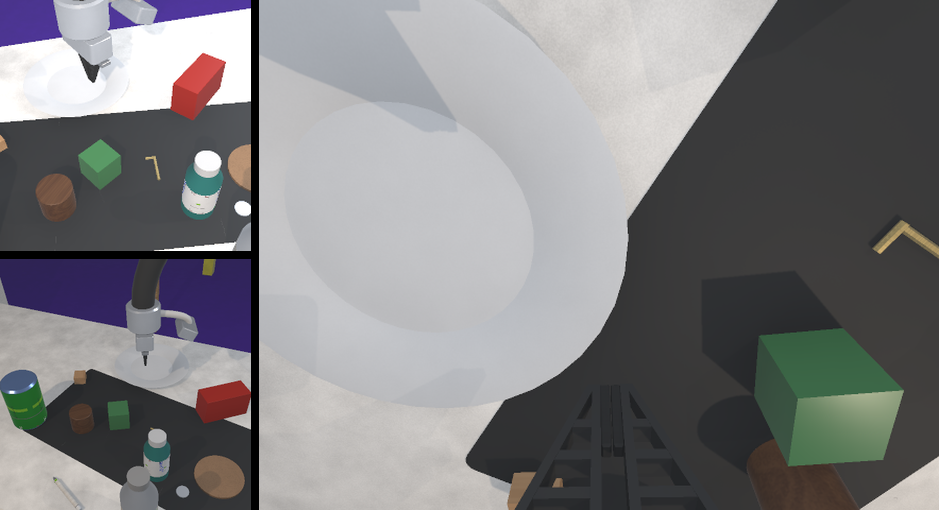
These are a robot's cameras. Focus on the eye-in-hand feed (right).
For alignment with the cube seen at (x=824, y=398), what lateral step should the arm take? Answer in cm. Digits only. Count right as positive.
8.9
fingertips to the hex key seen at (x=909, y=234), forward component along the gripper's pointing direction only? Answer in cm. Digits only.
7.3
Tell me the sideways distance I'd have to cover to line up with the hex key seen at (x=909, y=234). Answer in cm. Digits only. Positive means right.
13.3
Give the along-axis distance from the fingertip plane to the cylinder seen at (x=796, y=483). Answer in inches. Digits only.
1.8
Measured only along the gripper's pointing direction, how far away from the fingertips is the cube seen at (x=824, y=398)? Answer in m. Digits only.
0.034
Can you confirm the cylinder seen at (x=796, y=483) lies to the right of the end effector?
Yes.
